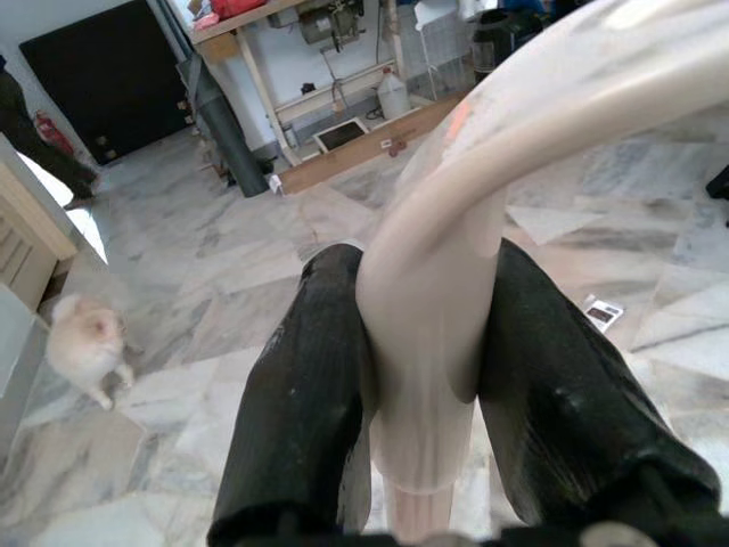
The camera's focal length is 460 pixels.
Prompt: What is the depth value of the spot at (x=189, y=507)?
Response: 91.2 cm

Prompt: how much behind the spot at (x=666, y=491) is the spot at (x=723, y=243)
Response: 95.4 cm

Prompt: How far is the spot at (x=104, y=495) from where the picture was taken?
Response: 99.9 cm

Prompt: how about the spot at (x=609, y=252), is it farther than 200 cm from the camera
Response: no

